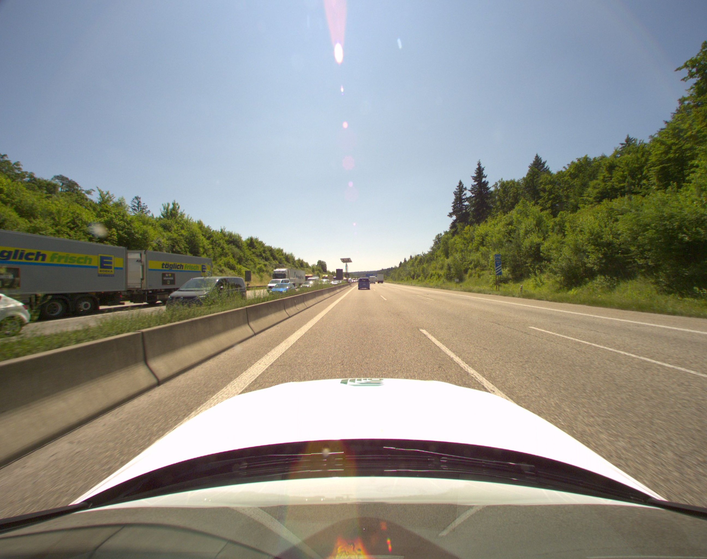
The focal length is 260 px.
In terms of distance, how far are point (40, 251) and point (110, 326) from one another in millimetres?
12663

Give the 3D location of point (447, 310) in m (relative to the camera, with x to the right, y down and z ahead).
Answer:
(4.18, 1.52, 12.39)

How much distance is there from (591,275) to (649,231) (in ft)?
19.9

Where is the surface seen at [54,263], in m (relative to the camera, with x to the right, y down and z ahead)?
(-14.01, -0.66, 12.22)

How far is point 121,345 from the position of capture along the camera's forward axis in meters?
3.57

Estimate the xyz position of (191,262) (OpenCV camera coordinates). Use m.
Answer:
(-13.82, -1.23, 21.88)

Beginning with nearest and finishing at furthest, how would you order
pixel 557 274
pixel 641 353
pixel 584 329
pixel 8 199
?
pixel 641 353 < pixel 584 329 < pixel 557 274 < pixel 8 199

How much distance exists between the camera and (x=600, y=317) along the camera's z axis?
392 inches

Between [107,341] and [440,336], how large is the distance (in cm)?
646

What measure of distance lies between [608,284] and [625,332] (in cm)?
1442

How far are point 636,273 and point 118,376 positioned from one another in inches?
1021

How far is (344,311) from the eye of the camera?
1287 centimetres

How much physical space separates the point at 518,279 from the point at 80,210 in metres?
52.5

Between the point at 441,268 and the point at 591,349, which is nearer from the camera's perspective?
the point at 591,349

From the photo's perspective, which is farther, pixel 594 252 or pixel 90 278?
pixel 594 252

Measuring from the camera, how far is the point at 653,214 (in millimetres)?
14402

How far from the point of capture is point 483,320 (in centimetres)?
937

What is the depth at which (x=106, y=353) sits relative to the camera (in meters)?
3.37

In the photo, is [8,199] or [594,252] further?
[8,199]

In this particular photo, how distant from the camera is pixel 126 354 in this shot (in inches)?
143

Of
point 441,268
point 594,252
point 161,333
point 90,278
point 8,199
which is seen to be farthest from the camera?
point 441,268

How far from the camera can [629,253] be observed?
17454mm

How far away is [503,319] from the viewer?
31.3ft
